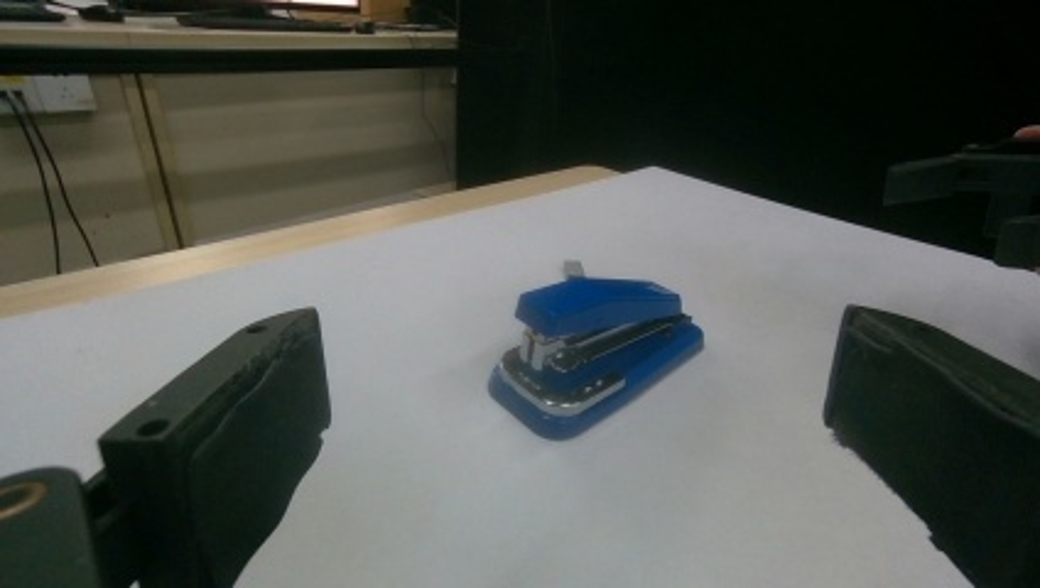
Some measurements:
The longest visible dimension of the blue stapler is 11.1 cm.
Relative to the camera, the blue stapler sits at a depth of 28.4 cm.
